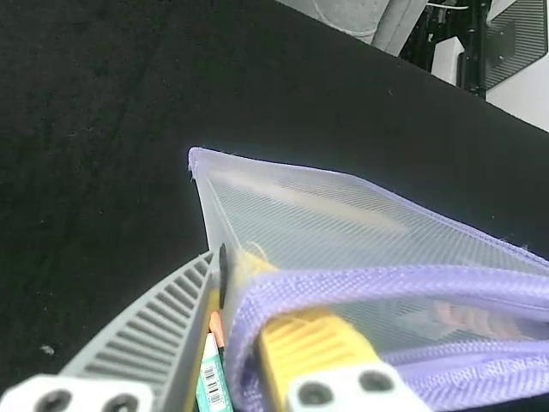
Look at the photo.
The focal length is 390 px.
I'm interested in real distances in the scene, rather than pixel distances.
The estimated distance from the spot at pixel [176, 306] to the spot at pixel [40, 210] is 8 inches.
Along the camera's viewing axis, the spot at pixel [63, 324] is 9 inches out.
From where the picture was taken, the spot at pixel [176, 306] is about 4 inches away.
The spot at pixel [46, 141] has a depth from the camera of 10 inches.
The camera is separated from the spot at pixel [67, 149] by 11 inches.
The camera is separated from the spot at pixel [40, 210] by 10 inches.
